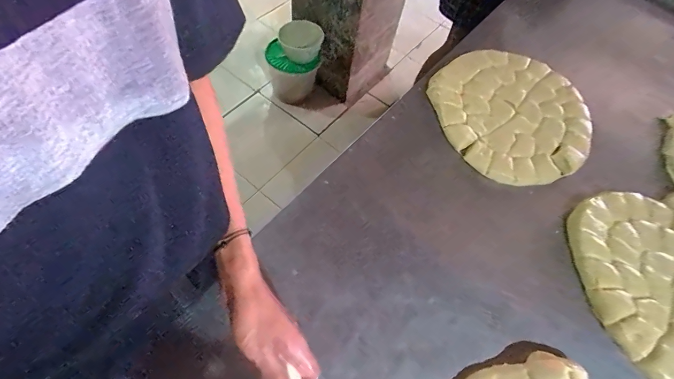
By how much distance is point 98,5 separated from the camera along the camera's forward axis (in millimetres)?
192

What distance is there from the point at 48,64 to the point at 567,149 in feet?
2.678

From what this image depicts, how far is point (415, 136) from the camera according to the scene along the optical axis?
2.324ft

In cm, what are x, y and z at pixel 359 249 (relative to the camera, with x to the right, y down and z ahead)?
(3.6, 9.9, 57.8)

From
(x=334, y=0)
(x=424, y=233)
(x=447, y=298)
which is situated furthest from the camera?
(x=334, y=0)

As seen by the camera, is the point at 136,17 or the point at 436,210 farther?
the point at 436,210

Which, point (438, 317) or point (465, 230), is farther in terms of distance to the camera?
point (465, 230)

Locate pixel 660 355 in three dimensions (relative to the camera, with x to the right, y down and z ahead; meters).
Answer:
(0.470, 0.240, 0.512)

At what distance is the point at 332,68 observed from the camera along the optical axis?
166.7cm

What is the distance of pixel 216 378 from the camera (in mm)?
453

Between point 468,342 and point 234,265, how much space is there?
0.357 meters

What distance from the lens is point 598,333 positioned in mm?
536

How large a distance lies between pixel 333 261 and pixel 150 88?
389 mm

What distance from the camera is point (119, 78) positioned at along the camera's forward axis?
0.223m

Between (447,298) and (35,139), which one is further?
(447,298)

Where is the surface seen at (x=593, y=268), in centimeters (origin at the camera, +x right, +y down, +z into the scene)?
(41.6, 12.8, 57.1)

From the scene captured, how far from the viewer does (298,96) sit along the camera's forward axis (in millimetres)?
1831

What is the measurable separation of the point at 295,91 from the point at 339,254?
1416mm

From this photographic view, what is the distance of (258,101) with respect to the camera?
180.1 cm

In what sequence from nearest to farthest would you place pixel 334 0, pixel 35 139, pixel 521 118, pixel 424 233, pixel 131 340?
pixel 35 139, pixel 131 340, pixel 424 233, pixel 521 118, pixel 334 0

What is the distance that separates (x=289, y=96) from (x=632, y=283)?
1.603 m

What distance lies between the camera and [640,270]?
1.925 feet

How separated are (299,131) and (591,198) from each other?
136.6 centimetres
